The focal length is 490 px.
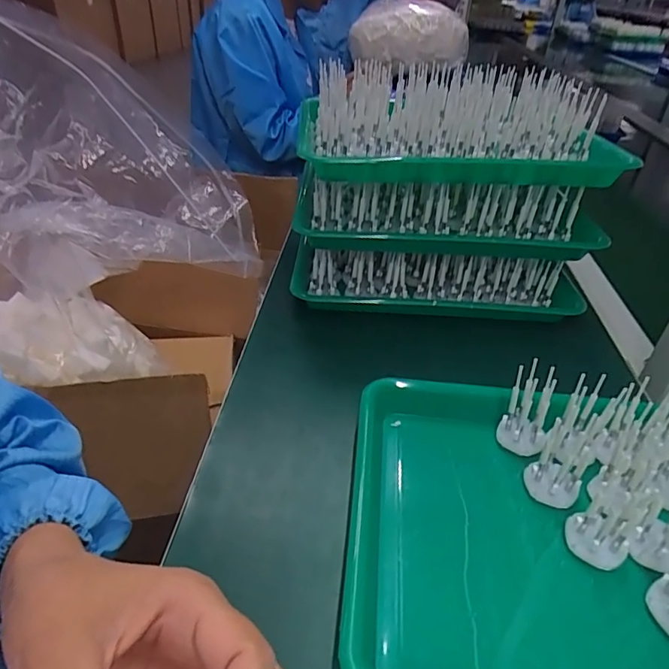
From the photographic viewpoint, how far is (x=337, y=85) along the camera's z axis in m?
0.511

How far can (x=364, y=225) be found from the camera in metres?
0.540

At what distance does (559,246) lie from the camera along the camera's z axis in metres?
0.501

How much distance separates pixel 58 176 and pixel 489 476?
1.656 ft

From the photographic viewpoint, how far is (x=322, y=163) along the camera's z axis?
456 mm

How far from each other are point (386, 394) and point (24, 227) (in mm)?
397

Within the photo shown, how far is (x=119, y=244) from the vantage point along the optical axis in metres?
0.548

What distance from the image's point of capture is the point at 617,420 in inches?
15.25

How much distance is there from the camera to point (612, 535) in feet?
1.069

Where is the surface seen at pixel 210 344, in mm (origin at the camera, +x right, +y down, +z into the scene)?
(-220, 18, 871)

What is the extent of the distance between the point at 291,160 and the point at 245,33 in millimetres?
290

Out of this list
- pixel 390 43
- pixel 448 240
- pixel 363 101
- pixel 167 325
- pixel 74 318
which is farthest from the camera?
pixel 390 43

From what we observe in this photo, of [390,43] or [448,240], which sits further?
[390,43]

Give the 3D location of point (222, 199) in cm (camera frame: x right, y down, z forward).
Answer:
(-15.4, -18.6, 67.6)

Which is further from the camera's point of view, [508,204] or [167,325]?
[167,325]

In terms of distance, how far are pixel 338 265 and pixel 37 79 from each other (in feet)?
1.272

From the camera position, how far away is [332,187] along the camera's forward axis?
559mm

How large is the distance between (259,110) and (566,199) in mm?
798

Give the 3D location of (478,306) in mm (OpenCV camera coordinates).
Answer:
(160, -31, 545)

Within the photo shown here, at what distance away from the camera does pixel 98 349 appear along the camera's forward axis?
60.9 centimetres

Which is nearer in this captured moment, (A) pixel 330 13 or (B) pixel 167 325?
(B) pixel 167 325

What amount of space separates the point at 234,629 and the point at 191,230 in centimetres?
46.8

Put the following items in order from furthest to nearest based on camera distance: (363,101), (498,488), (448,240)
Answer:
(363,101) → (448,240) → (498,488)
